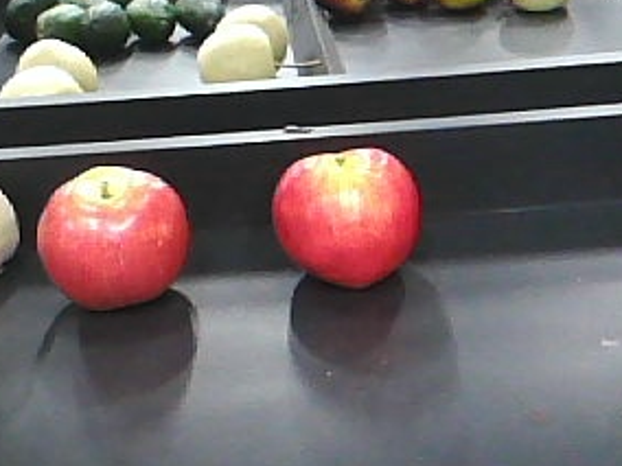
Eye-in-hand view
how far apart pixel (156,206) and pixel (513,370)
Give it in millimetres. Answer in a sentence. They're about 255 mm apart.
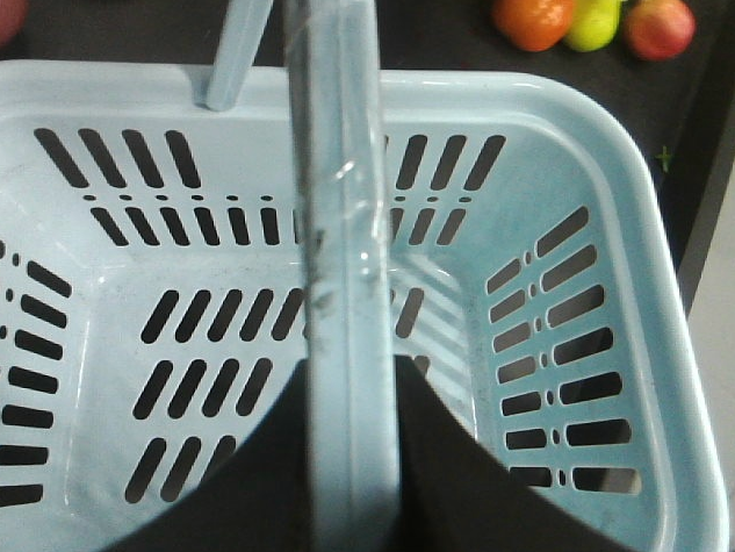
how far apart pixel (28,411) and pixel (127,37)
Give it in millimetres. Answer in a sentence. They're about 357 mm apart.
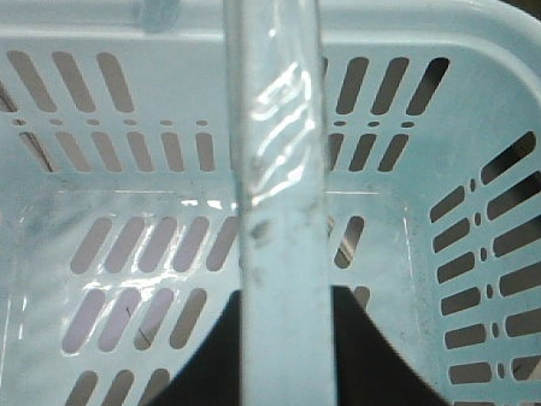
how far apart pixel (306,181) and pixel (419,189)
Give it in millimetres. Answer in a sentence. They're about 237 mm apart.
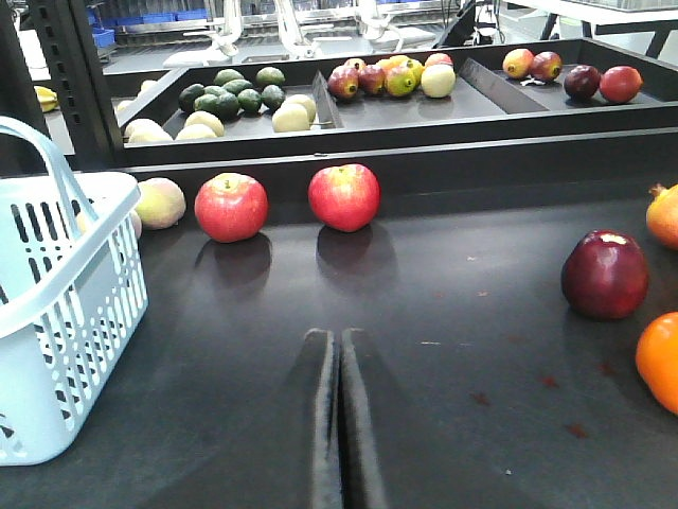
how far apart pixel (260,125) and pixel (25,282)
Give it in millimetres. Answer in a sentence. They're about 711 mm apart.
